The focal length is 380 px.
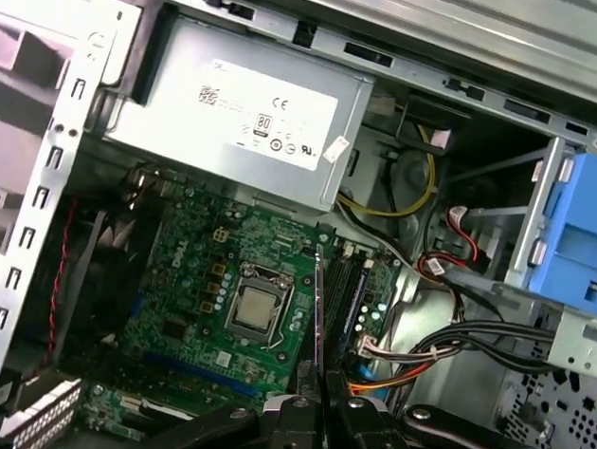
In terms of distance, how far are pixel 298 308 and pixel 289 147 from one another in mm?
186

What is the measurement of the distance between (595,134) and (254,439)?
0.23 m

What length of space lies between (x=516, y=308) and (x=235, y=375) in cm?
25.3

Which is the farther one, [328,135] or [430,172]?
[430,172]

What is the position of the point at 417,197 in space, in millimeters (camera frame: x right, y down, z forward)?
(115, -26, 364)

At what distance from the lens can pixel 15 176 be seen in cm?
35.6

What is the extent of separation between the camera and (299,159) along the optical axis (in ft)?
0.69

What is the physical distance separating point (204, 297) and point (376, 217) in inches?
7.09

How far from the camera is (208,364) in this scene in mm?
350

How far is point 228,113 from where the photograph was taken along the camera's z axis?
0.687 ft

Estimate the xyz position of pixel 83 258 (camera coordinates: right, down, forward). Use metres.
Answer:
(-0.119, 0.019, 0.206)

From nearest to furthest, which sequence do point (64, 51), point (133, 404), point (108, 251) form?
point (108, 251), point (133, 404), point (64, 51)

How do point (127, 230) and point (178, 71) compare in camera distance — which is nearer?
point (178, 71)

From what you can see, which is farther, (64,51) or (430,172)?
(64,51)

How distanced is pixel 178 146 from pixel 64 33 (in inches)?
10.25

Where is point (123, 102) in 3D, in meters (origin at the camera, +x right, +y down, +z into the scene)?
(-0.097, -0.067, 0.207)

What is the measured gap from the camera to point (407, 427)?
0.10 m

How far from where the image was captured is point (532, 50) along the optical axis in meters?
0.19

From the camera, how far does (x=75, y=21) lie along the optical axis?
0.36 metres

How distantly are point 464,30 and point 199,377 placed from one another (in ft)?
1.07

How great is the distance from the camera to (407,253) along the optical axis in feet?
1.19

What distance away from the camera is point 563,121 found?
0.20 meters

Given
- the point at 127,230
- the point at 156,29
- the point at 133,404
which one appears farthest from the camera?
the point at 133,404
